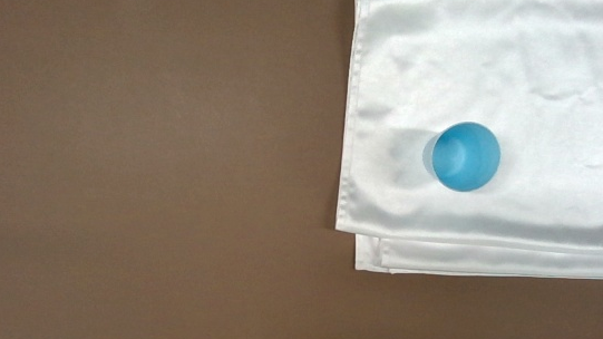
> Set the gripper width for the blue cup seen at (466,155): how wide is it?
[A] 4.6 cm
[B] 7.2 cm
[B]
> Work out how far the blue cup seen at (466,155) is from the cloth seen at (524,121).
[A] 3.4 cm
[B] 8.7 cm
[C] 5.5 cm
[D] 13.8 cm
[D]
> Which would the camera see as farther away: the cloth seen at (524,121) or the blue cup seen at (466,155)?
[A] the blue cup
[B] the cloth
[B]
